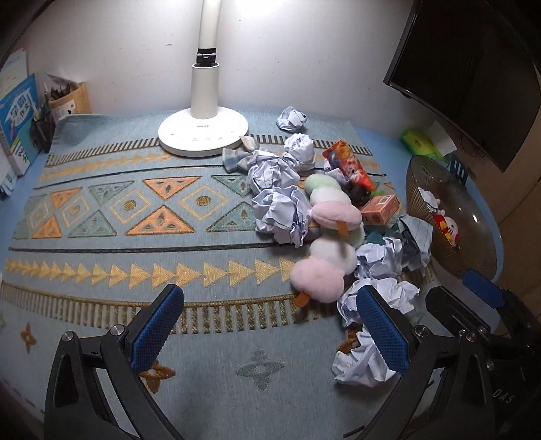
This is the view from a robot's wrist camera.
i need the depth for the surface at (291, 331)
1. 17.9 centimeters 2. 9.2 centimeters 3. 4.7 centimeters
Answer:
1.
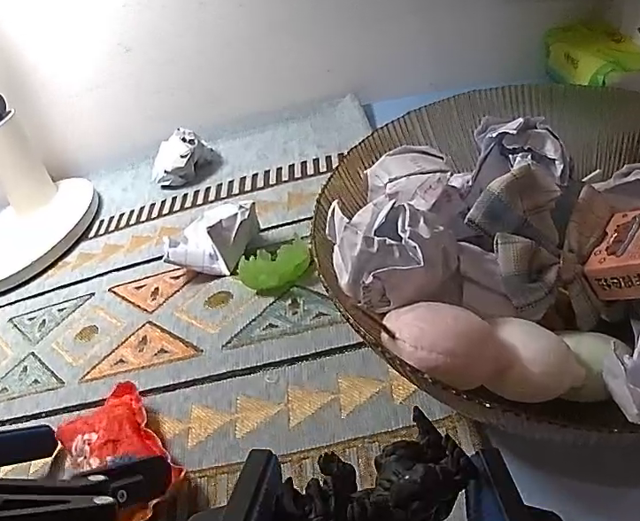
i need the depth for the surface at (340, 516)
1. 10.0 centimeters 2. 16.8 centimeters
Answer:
1.
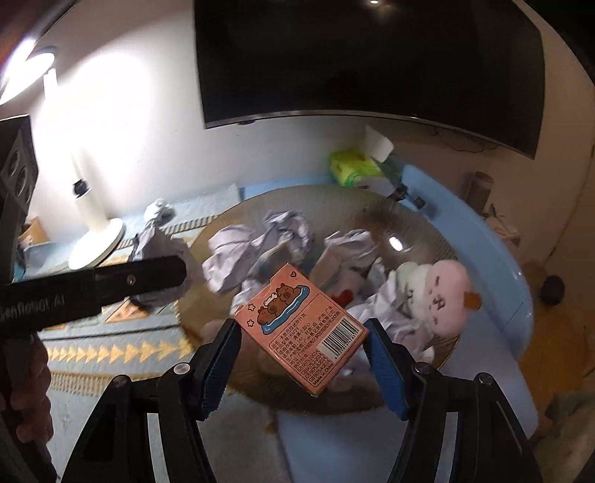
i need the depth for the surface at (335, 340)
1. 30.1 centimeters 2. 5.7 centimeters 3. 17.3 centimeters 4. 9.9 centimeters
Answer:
4.
